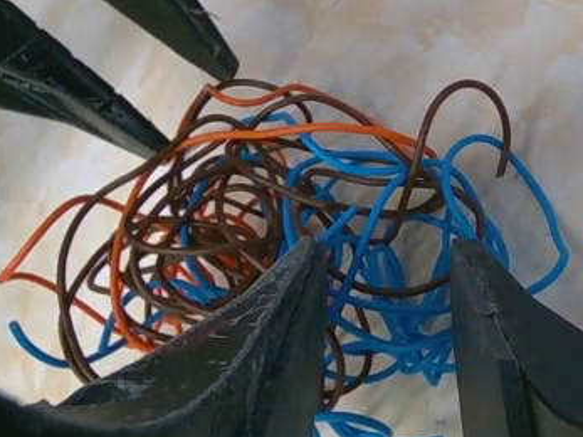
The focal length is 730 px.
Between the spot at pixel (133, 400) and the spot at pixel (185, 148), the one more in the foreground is the spot at pixel (133, 400).
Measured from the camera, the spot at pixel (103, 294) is 261 millimeters away.
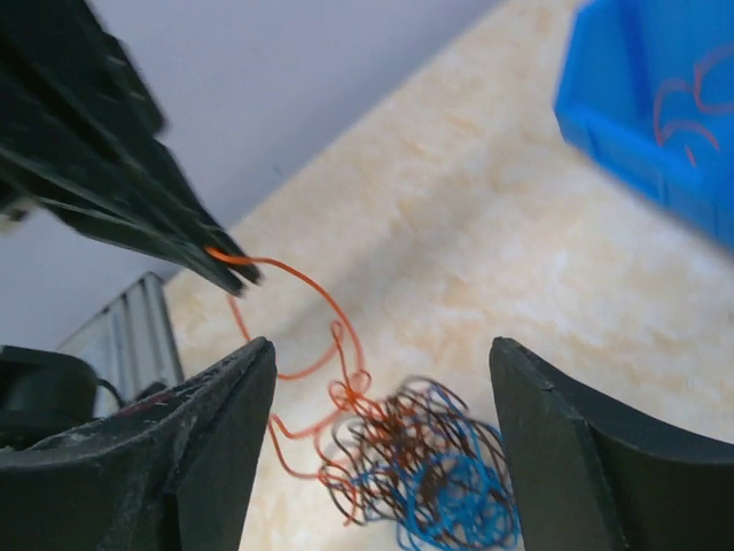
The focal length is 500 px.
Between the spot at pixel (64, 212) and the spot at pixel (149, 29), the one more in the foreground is the spot at pixel (64, 212).
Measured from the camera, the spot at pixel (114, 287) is 655 millimeters away.
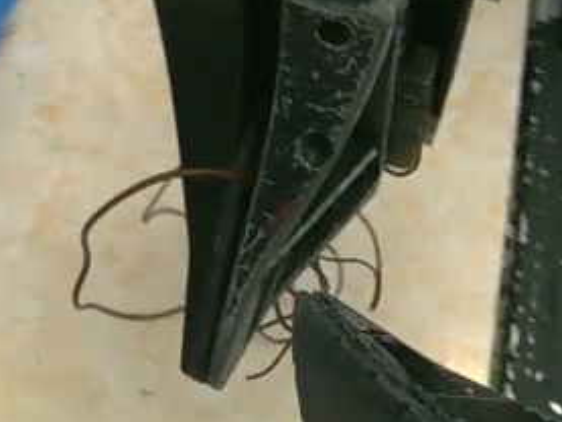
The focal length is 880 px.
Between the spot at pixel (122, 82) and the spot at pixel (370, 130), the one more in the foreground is the spot at pixel (370, 130).
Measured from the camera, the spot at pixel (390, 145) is 248 millimeters away.
